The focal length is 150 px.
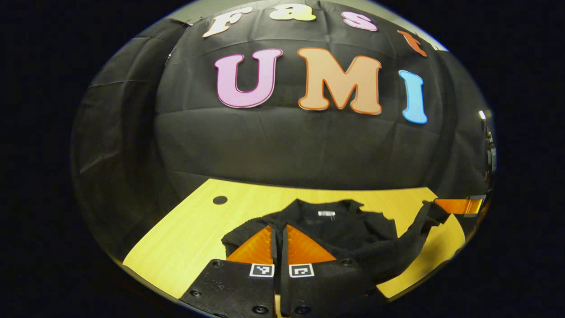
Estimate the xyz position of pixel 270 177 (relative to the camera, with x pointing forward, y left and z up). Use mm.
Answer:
(597, 50, -90)

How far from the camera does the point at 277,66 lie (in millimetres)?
424

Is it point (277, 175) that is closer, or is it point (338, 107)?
point (338, 107)

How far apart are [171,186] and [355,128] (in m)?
1.04

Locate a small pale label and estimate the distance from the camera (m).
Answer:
(326, 213), 0.390 m

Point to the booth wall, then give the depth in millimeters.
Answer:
(309, 144), 526 millimeters

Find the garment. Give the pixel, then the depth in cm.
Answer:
[340,230], 31.0 cm

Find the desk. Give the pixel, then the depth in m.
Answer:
(191, 235), 0.277 m

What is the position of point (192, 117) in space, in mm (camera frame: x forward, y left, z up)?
(520, 401, 212)

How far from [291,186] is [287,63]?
557 mm

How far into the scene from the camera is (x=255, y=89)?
465mm

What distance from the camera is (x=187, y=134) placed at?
1.804ft

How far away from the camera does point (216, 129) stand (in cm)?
52.8

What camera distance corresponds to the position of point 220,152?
0.56 m

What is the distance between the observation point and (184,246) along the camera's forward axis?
231 millimetres

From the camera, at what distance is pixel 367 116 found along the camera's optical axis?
0.45m

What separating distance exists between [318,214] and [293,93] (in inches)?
18.25

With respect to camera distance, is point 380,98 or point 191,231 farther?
point 380,98

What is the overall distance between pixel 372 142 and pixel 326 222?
384mm

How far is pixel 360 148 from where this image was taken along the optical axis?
50.0 cm
